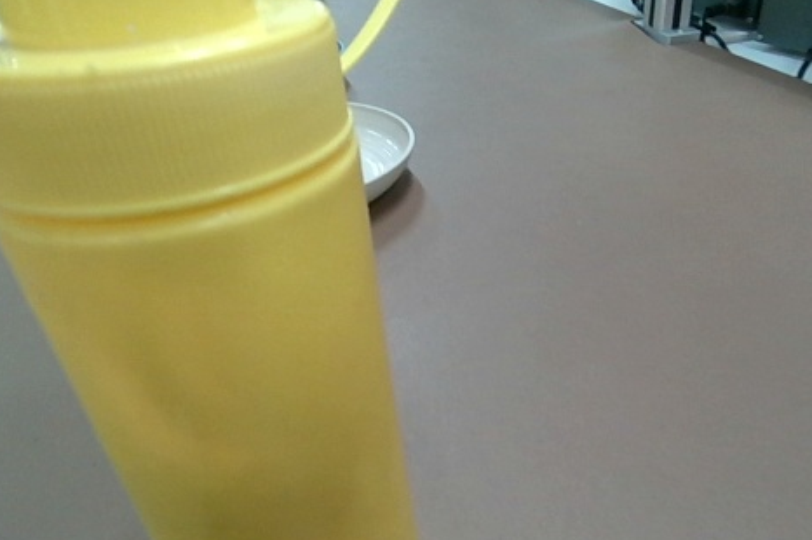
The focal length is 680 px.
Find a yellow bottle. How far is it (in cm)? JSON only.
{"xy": [147, 114], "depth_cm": 8.7}
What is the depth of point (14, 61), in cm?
8.5
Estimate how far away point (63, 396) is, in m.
0.284
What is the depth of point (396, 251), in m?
0.369
